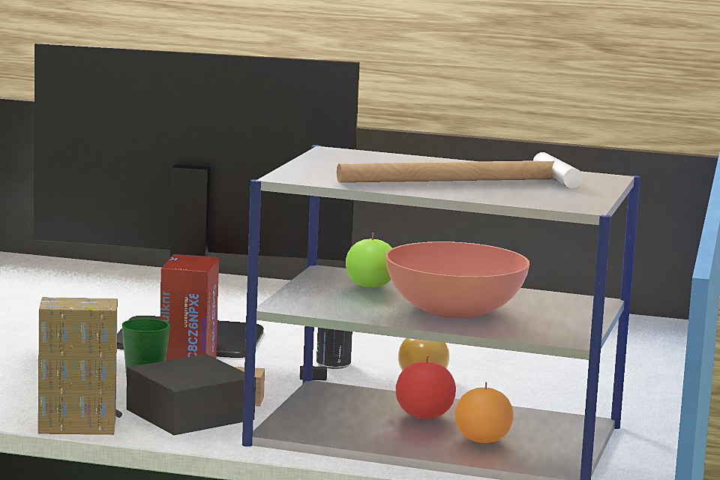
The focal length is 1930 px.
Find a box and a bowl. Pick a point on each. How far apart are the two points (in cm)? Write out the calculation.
Box: pixel (187, 394), depth: about 260.0 cm
Bowl: pixel (456, 289), depth: about 248.3 cm
Difference in the image plane: about 38.4 cm
Depth difference = 260.0 - 248.3 = 11.7 cm
Total distance = sqrt(difference in the image plane^2 + depth difference^2) = sqrt(38.4^2 + 11.7^2) = 40.1 cm
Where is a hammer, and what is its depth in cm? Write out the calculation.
Position in the image: (462, 171)
Edge pixels: (337, 165), (579, 170)
Span in pixels = sqrt((579 - 337)^2 + (170 - 165)^2) = 242 px
Real span: about 31.9 cm
Depth = focal length * real span / span in pixels = 1930 * 31.9 / 242 = 254.4 cm
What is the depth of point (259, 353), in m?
2.990
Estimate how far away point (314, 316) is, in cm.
252.2
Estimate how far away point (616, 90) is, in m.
4.842
